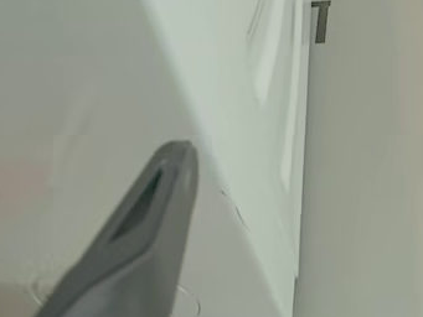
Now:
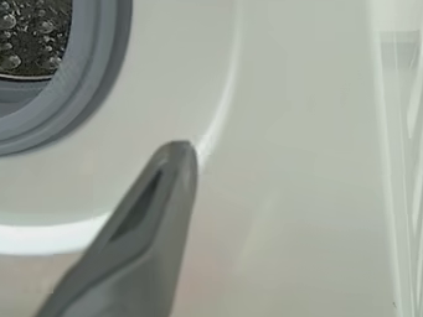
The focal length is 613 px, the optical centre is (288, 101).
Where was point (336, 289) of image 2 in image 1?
hidden
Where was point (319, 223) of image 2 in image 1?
[96, 108]
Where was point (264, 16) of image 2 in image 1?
out of view
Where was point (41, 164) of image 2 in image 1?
out of view
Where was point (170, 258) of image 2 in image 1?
on the gripper
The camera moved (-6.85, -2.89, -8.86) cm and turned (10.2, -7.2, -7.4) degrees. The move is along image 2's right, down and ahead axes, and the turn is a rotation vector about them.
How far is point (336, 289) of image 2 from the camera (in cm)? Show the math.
In image 1: hidden, so can't triangulate
Depth ≈ 38.6 cm
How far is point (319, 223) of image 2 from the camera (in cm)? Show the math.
In image 1: (96, 108)
Lens distortion: small
With the camera's turn undone = (96, 108) rotated by (-10.2, 7.2, 7.4) degrees = (169, 197)
Parallax in x = 169 - 319 = -150 px
Pixels from centre = 169 - 288 = -119 px
Depth = (focal length × move right - pixels from centre × move ahead) / parallax = (613 × (-6.85) - (-119) × (-8.86)) / (-150) = (-4199.05 - 1054.34) / (-150) = -5253.39 / (-150) = 35.0 cm
